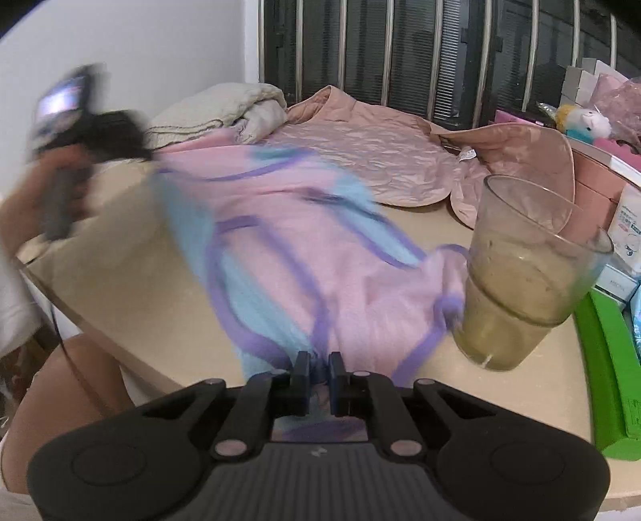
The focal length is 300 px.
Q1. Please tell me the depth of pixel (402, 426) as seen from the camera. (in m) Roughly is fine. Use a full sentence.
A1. In this image, the depth of pixel (402, 426) is roughly 0.06 m.

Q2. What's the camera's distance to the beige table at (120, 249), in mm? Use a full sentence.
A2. Seen from the camera, the beige table at (120, 249) lies at a depth of 271 mm.

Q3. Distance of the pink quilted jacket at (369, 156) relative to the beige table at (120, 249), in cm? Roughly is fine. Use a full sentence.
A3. A string stretched from the beige table at (120, 249) to the pink quilted jacket at (369, 156) would measure 42 cm.

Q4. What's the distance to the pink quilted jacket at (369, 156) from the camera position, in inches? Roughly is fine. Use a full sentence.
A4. From where the picture was taken, the pink quilted jacket at (369, 156) is about 19 in away.

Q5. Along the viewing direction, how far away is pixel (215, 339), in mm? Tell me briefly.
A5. Pixel (215, 339) lies at roughly 188 mm from the camera.

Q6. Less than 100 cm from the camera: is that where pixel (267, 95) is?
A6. Yes.

